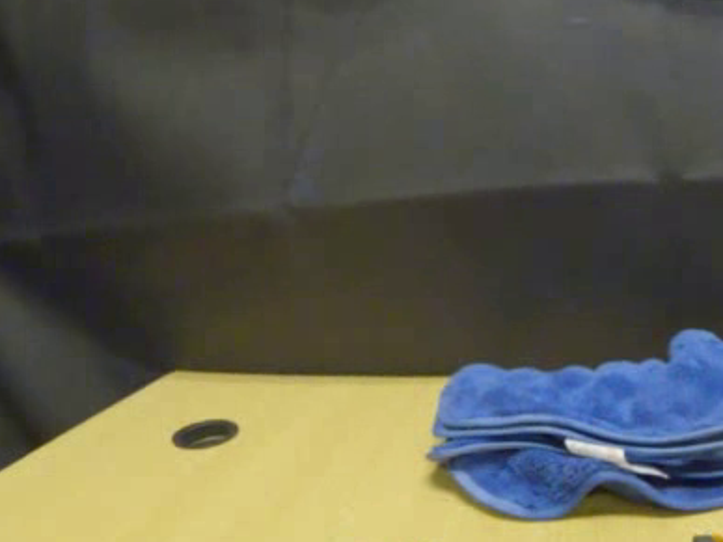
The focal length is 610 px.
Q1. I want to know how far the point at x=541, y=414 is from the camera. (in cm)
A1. 33.6 centimetres.

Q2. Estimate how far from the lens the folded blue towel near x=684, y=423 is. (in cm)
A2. 31.5 centimetres.

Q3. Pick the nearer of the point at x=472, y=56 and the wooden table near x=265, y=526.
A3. The wooden table near x=265, y=526.

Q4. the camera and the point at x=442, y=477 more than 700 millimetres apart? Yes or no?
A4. No.

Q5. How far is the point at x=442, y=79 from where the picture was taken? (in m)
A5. 0.490 metres.

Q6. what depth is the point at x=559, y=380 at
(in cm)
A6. 40.4 centimetres.

